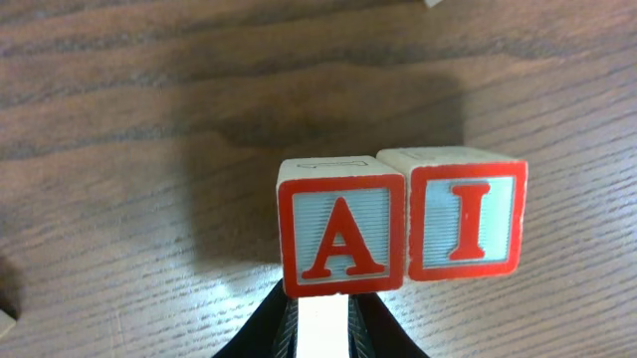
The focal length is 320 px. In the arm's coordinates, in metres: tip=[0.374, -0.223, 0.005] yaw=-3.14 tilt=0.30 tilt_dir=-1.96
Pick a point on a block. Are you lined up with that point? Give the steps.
Block: at (339, 193)
Where the gripper would land: (312, 271)
Gap right in the image ≈ 0.002 m
Gap up in the image ≈ 0.035 m
Image right, in the arm's axes = (cos(yaw), sin(yaw)) = (cos(-3.14), sin(-3.14)) = (-1.000, -0.002)
Image up, in the arm's axes = (-sin(yaw), cos(yaw)) = (0.002, -1.000)
Move = gap right × image right + gap up × image up = 0.002 × (-1.000, -0.002) + 0.035 × (0.002, -1.000) = (-0.002, -0.035) m
New position = tip + move = (0.374, -0.223) + (-0.002, -0.035) = (0.372, -0.258) m
Distance to move = √((-0.002)² + (-0.035)²) = 0.035 m
Lined up (within 0.02 m)? 0.035 ≥ 0.02, so no
